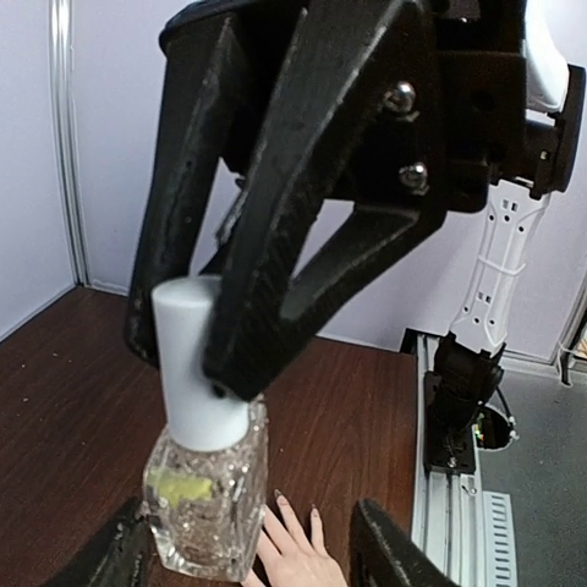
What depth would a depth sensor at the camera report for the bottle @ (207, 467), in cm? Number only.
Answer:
7.4
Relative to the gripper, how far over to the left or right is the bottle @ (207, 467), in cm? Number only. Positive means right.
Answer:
-0.8
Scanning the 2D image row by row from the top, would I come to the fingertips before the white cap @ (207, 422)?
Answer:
No.
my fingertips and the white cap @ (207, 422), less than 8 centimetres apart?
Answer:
Yes.
